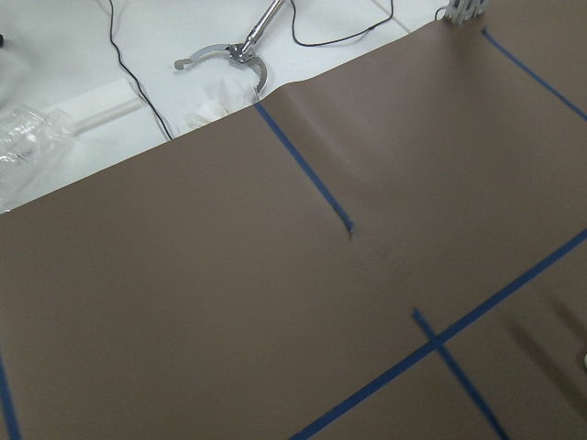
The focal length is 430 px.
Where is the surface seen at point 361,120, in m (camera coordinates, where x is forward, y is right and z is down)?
(0.611, 0.097, -0.146)

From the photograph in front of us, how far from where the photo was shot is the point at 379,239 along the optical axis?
1.707ft

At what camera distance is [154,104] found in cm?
75.8

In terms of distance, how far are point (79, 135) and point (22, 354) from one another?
1.327ft

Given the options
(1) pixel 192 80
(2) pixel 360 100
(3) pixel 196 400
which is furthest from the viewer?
(1) pixel 192 80

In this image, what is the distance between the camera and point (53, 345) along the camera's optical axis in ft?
1.479

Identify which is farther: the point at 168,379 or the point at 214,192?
the point at 214,192

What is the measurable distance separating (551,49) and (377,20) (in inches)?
13.39

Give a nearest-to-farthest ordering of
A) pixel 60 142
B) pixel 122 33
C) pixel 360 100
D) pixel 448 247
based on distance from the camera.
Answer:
pixel 448 247
pixel 360 100
pixel 60 142
pixel 122 33

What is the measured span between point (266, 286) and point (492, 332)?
0.254 m

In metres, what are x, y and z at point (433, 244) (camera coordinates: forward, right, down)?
(0.519, 0.169, 0.026)

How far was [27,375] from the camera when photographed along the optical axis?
43.5cm

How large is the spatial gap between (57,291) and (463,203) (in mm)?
499

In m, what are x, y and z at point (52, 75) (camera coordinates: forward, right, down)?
(0.789, -0.447, -0.273)

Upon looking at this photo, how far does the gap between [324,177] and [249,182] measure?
0.324 ft

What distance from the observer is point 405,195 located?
1.810 ft

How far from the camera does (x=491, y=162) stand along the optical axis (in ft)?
1.901

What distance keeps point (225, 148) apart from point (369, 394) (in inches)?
14.00

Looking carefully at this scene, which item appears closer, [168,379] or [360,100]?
[168,379]

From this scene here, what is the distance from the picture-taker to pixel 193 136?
23.23 inches

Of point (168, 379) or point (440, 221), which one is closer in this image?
point (168, 379)

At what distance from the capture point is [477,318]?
0.475 metres

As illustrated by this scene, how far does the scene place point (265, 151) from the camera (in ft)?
1.904
